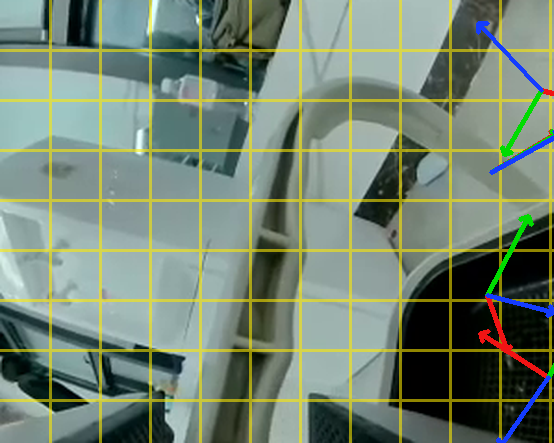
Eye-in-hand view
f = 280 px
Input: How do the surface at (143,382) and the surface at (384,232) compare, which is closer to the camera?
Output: the surface at (384,232)
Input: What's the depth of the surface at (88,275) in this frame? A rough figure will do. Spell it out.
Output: four hundred twenty-eight millimetres
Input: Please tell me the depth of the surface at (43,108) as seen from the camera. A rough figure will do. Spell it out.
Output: seven hundred eighty-two millimetres
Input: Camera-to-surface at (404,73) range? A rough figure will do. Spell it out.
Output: four hundred ninety-one millimetres
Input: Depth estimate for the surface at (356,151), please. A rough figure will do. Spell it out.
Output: five hundred eighty millimetres
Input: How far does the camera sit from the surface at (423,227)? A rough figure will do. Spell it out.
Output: five hundred fifty-four millimetres
